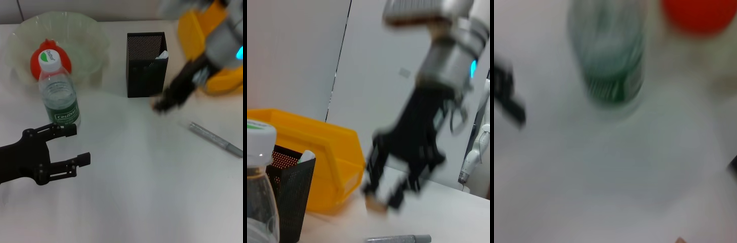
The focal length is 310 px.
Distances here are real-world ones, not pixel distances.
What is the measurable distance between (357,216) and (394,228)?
0.205 feet

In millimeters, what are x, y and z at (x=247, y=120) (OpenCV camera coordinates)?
(-68, 0, 174)

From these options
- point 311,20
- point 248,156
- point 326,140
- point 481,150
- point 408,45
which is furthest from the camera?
point 481,150

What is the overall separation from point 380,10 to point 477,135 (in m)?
1.50

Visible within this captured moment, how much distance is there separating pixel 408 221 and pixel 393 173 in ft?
0.90

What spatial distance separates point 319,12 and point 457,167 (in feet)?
1.72

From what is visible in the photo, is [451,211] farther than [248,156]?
Yes

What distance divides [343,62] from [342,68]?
0.059ft

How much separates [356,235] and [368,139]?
0.46 m

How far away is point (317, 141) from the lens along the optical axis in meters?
0.45

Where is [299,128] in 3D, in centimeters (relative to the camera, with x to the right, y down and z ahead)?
(-13.2, 1.4, 58.7)

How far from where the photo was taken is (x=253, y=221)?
160 millimetres

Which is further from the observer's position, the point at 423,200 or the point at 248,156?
the point at 423,200

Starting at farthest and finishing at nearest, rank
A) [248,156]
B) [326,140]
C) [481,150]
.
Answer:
[481,150]
[326,140]
[248,156]

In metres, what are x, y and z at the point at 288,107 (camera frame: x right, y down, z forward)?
(-0.188, -0.034, 0.724)

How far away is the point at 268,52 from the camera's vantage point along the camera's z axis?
2.006 ft

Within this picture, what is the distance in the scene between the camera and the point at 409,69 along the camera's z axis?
2.747 feet

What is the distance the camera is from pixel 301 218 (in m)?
0.38

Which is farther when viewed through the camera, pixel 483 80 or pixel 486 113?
pixel 486 113

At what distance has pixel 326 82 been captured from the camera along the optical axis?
34.15 inches

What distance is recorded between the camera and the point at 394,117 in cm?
85.7

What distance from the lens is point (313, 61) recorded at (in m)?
0.78

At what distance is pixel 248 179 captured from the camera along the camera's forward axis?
0.531 feet
